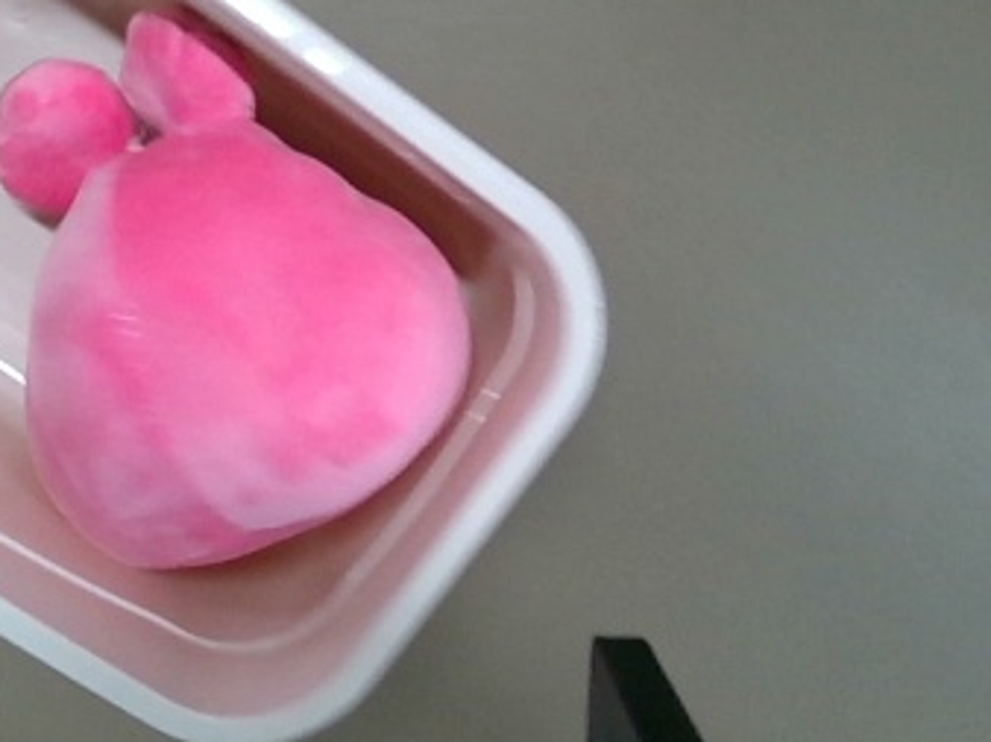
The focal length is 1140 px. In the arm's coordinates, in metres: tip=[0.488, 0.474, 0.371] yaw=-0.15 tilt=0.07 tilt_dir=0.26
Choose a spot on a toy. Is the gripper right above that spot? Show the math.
Toy: at (177, 379)
Where the gripper would land: (266, 307)
Error right in the image ≈ -0.029 m
Error up in the image ≈ 0.000 m
Image right, in the arm's axes = (cos(yaw), sin(yaw)) = (cos(-0.15), sin(-0.15)) = (0.989, -0.149)
Image up, in the arm's axes = (-sin(yaw), cos(yaw)) = (0.149, 0.989)
Move = error right × image right + error up × image up = -0.029 × (0.989, -0.149) + 0.000 × (0.149, 0.989) = (-0.029, 0.004) m
Target = tip + move = (0.488, 0.474) + (-0.029, 0.004) = (0.459, 0.478) m
Distance to move = √((-0.029)² + 0.004²) = 0.029 m
Lined up (within 0.02 m)? 0.029 ≥ 0.02, so no
